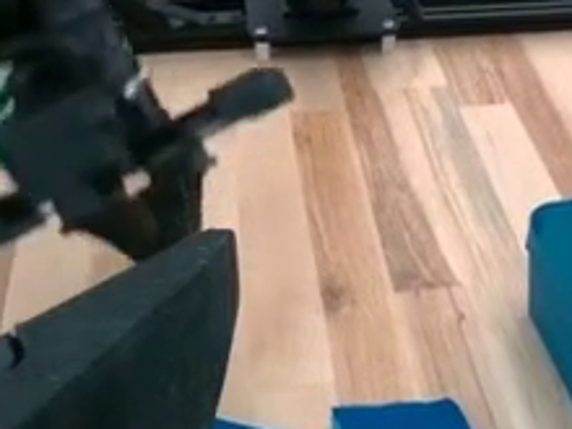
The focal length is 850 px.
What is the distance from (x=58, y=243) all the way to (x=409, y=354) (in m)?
0.230

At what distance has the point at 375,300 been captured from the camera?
1.677 ft

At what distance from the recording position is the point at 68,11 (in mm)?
410

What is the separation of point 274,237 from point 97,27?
191 millimetres

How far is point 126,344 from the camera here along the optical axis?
80 mm

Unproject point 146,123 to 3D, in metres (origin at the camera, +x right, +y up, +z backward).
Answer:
(-0.066, 0.045, -0.426)

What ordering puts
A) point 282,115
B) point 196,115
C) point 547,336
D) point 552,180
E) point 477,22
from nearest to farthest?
point 196,115
point 547,336
point 552,180
point 282,115
point 477,22

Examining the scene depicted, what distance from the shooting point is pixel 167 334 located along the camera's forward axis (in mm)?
88

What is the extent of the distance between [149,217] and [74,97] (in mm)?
76

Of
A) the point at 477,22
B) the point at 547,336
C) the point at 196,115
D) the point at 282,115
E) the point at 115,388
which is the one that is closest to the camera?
the point at 115,388

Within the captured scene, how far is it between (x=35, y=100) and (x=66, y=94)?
15 mm

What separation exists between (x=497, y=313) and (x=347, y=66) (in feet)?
0.934

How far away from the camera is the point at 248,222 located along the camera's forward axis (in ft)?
1.857

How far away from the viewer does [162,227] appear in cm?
44.7

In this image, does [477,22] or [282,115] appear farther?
[477,22]

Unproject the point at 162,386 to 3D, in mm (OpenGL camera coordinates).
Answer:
(-12, -17, -89)

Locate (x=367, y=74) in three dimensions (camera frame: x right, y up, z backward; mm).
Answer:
(69, 116, -694)

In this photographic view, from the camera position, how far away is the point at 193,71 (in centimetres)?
70.1

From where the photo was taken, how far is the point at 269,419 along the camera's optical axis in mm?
454

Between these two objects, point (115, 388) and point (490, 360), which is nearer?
point (115, 388)

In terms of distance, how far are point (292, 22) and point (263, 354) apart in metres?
0.335

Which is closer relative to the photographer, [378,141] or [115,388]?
[115,388]

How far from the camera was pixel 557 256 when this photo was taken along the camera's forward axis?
1.598 ft
